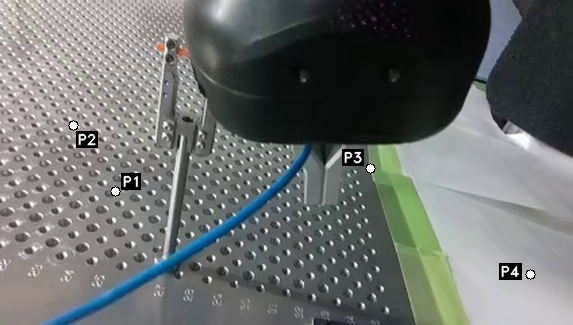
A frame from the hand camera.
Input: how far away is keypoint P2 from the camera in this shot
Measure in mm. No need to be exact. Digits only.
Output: 398
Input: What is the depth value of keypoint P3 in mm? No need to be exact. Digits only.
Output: 483
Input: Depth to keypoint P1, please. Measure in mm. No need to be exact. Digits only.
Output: 345
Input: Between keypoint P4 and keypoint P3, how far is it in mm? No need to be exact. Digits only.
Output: 193
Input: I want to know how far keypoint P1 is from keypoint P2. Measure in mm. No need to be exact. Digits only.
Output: 104
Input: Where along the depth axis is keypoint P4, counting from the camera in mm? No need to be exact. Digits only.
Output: 411
